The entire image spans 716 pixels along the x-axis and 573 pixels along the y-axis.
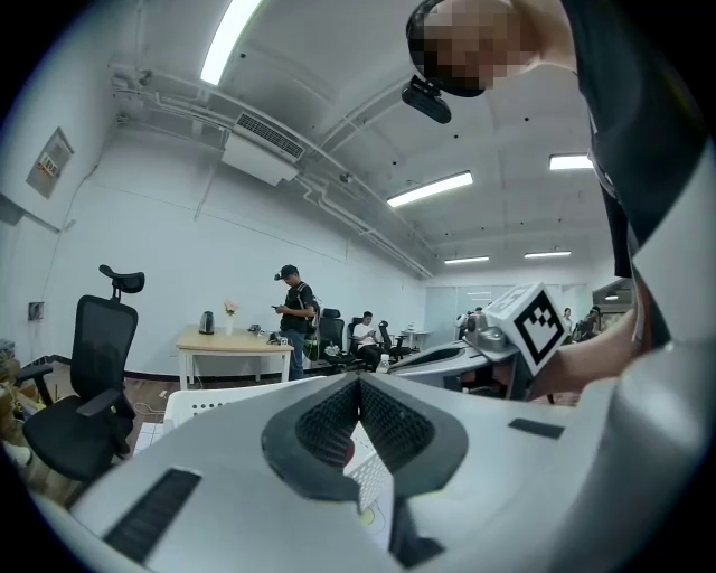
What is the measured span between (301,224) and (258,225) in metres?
0.73

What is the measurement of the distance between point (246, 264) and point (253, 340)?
3.748 feet

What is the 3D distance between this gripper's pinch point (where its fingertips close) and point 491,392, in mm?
151

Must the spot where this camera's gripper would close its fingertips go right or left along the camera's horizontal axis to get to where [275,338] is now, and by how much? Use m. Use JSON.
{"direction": "left", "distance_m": 0.828}

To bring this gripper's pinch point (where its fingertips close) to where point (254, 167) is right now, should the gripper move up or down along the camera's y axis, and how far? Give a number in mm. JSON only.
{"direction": "up", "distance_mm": 1637}

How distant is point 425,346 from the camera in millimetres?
5304

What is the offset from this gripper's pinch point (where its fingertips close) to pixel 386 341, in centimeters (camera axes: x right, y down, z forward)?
(63.1, 114.9, 348.4)

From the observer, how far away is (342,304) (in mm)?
3333

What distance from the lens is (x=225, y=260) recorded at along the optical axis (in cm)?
188.9

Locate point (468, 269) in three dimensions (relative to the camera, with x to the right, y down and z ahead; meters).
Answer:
(3.614, -0.598, 4.932)

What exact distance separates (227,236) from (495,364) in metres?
2.69

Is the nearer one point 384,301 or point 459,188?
point 459,188

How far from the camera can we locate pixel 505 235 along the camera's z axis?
3498 millimetres

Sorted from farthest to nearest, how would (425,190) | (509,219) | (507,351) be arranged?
1. (509,219)
2. (425,190)
3. (507,351)

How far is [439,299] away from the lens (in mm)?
5378

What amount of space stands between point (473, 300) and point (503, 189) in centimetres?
330.4

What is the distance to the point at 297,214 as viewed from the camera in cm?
266.6

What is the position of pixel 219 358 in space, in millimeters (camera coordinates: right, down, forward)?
(-1867, 969, 1820)

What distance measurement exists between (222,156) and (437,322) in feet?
21.56

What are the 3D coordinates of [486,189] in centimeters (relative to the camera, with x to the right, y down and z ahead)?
(249.3, -190.0, 254.1)

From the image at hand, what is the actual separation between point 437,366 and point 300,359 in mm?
1999

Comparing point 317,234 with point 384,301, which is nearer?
point 317,234

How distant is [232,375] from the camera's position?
191.6 cm

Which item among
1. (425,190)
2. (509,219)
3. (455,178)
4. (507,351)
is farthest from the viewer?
(509,219)

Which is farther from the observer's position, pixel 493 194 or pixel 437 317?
pixel 437 317

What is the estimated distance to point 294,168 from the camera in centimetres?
183.1

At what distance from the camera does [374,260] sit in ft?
13.37
